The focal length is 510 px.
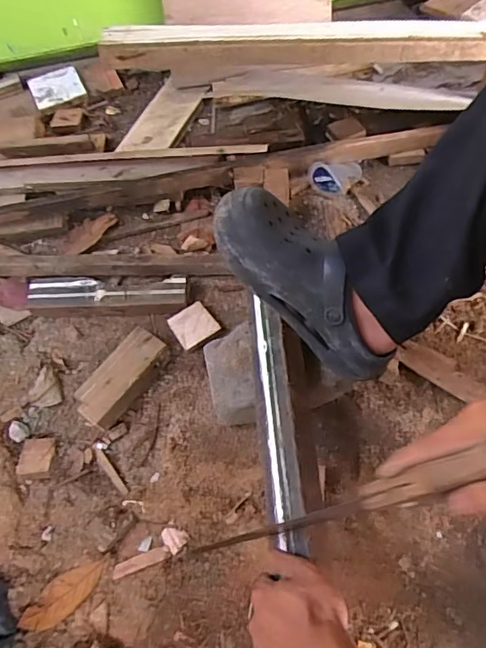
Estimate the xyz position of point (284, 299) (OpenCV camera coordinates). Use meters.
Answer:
(0.046, -0.028, 0.568)

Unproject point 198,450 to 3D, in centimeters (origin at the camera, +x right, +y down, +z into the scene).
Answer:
(-5.8, 16.5, 66.1)

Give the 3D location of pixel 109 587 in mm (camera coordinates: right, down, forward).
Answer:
(-157, 310, 597)

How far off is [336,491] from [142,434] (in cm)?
26.4

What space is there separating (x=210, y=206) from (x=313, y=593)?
62.8 centimetres

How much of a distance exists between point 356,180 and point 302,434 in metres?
0.51

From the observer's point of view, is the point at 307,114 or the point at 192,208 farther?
the point at 307,114

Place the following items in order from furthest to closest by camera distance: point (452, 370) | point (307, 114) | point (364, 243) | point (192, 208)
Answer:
1. point (307, 114)
2. point (192, 208)
3. point (452, 370)
4. point (364, 243)

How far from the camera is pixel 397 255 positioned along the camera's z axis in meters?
0.52

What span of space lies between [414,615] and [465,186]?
45.4 cm

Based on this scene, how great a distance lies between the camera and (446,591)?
0.56 meters

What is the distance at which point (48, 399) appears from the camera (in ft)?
2.36

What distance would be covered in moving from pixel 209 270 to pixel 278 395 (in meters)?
0.29

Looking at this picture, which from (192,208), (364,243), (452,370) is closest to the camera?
(364,243)

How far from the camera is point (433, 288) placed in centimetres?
51.3

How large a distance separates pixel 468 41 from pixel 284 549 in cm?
73.8

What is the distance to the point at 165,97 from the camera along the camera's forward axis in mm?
993

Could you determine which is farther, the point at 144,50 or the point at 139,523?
the point at 144,50

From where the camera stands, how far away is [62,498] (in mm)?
655

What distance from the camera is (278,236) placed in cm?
55.6

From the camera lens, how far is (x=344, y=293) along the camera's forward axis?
0.55 meters

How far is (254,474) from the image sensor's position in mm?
636

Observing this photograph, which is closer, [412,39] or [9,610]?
[9,610]
